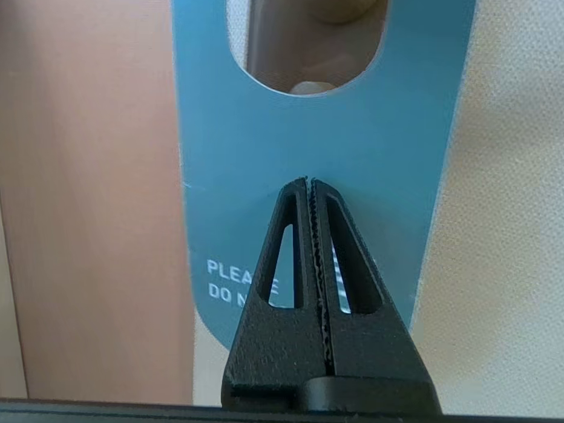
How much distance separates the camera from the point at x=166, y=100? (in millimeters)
263 mm
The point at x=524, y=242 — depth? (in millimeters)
123 mm
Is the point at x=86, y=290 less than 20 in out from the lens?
yes
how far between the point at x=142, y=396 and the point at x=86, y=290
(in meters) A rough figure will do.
0.11 m
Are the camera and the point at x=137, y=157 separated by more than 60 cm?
no
